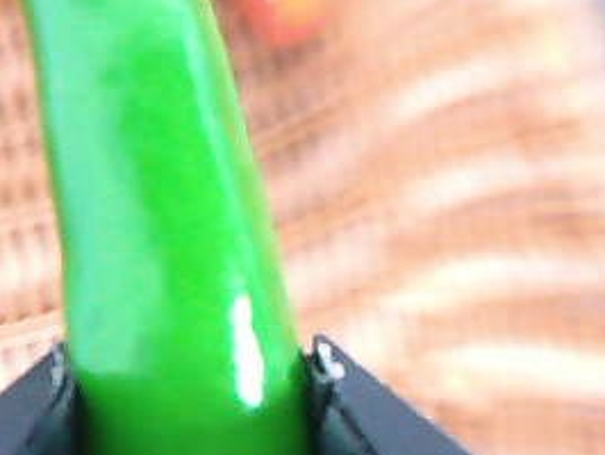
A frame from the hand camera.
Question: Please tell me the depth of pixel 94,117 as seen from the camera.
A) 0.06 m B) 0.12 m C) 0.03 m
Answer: B

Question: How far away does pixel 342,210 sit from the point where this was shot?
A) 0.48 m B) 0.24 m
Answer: B

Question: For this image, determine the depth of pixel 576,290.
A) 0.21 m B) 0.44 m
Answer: A

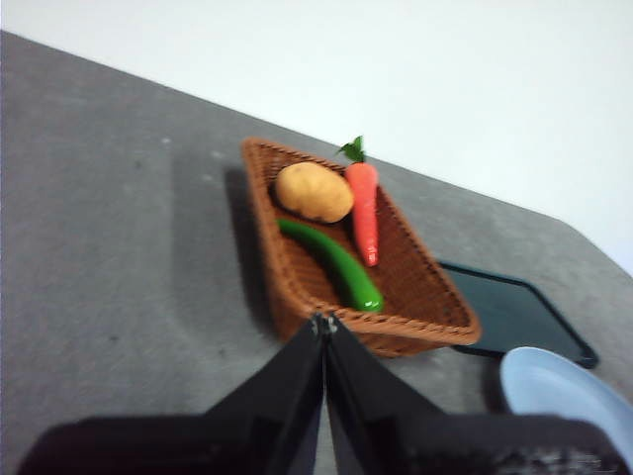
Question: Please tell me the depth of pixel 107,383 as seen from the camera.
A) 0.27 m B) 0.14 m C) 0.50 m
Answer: A

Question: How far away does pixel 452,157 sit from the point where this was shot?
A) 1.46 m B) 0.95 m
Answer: B

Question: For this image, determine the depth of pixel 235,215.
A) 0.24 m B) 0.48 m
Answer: B

